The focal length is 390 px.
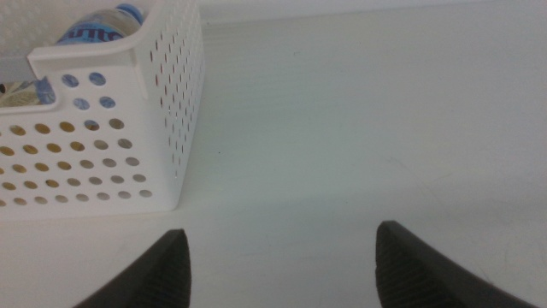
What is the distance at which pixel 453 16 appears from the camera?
0.552 metres

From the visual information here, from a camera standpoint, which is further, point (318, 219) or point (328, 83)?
point (328, 83)

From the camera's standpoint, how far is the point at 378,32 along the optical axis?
53.0 centimetres

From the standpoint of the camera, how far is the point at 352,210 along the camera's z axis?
11.32 inches

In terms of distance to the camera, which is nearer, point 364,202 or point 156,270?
point 156,270

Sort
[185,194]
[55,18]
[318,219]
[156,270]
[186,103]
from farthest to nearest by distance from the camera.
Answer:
[55,18] → [186,103] → [185,194] → [318,219] → [156,270]

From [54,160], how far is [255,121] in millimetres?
185

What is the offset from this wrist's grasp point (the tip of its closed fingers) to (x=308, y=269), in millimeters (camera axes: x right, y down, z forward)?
(19, 44, 132)

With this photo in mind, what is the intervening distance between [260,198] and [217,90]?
0.180 metres

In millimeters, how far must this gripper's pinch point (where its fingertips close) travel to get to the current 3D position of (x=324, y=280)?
138

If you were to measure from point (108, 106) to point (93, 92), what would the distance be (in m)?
0.013

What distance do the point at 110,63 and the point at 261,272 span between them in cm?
15.4

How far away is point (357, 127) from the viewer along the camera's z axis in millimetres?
367

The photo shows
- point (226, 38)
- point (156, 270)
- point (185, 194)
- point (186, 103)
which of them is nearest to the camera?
point (156, 270)

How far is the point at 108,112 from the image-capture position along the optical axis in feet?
0.760

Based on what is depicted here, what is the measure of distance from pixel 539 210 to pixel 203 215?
9.63 inches

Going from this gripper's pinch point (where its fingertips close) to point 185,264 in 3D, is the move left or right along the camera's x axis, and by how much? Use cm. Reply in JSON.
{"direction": "left", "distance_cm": 2.9}

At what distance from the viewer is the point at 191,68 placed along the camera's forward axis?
14.44 inches

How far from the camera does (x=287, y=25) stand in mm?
578

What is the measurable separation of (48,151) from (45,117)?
30 millimetres

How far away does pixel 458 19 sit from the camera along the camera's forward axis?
542 mm

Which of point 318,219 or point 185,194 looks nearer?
point 318,219

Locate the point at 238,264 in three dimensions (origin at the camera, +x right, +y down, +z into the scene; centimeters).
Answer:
(-2.3, 7.4, 25.7)

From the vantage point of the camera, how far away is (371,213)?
0.935 feet

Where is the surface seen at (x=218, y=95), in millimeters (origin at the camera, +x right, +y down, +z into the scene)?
(-61, -64, 430)

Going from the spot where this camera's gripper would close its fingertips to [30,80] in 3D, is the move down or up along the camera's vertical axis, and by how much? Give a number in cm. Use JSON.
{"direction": "up", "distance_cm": 7.0}

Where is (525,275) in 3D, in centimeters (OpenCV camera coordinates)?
(15.6, 7.6, 24.1)
